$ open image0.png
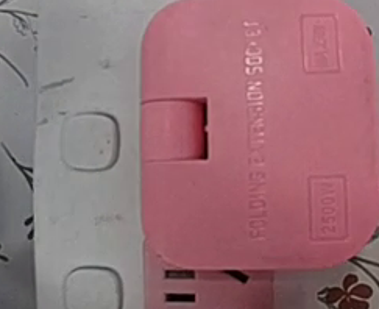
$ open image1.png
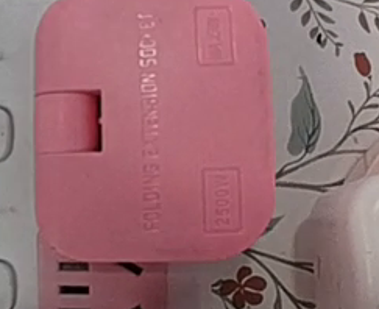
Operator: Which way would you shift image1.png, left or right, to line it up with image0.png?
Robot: right
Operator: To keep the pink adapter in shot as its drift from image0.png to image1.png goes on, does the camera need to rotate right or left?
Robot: left
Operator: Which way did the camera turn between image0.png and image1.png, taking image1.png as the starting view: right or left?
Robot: left
